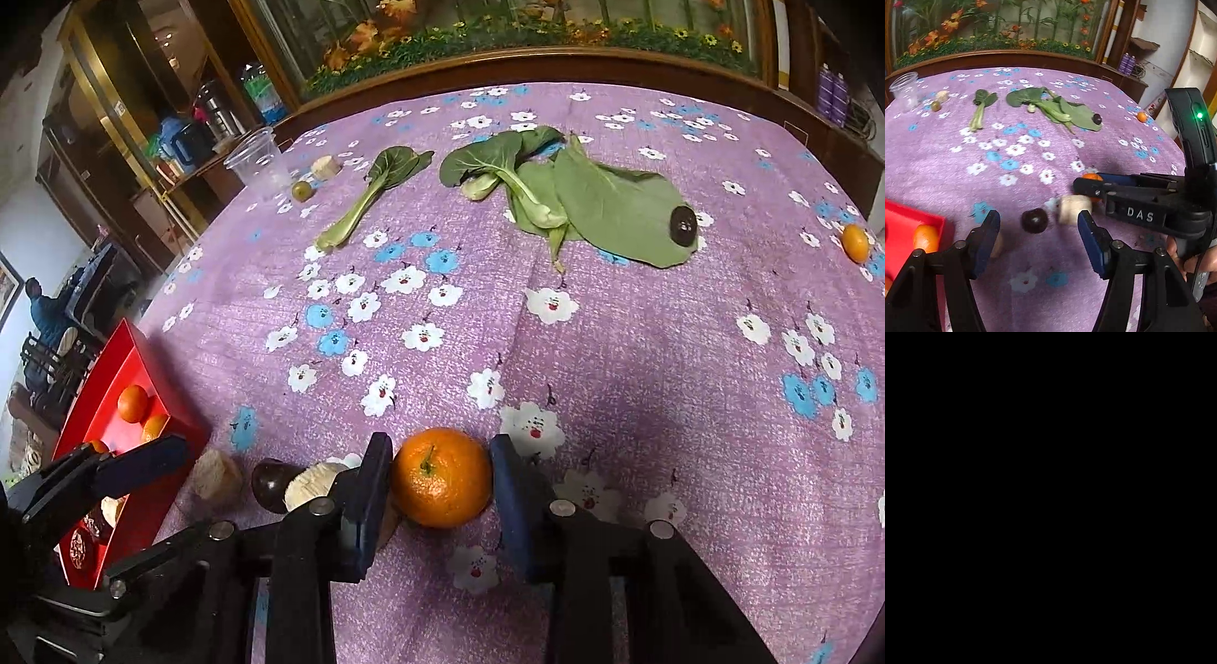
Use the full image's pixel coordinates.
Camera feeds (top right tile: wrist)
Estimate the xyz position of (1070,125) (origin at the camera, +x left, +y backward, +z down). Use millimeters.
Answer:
(-37, -292, -78)

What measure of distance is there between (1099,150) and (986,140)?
189 millimetres

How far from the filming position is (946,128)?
22.4 centimetres

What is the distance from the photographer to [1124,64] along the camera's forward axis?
1132 mm

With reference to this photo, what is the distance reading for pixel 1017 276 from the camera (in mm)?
119

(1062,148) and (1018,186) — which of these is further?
(1062,148)

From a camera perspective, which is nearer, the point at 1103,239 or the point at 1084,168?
the point at 1103,239

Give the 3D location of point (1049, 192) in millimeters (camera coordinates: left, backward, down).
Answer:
(1, -190, 32)

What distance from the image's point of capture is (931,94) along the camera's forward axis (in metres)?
0.30

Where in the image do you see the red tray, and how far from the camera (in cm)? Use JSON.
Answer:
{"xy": [912, 211], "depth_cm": 10.1}

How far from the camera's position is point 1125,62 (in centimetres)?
111.6

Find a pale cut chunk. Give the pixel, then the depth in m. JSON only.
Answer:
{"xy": [1074, 210], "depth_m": 0.146}

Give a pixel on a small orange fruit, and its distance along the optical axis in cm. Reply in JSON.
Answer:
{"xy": [1141, 116], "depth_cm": 40.5}

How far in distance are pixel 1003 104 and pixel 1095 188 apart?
26.3cm

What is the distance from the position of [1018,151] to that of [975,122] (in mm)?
101

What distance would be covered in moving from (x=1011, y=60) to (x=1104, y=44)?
2.744 ft

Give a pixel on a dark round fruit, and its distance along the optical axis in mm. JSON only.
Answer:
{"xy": [1034, 221], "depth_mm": 144}

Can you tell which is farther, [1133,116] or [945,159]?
[1133,116]

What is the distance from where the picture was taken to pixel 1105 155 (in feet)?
0.86

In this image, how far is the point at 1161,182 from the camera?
143 millimetres

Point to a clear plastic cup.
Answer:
[904,92]

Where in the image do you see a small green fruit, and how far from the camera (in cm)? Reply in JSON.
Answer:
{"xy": [936, 106], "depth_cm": 24.7}

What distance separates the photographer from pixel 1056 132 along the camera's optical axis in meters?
0.26
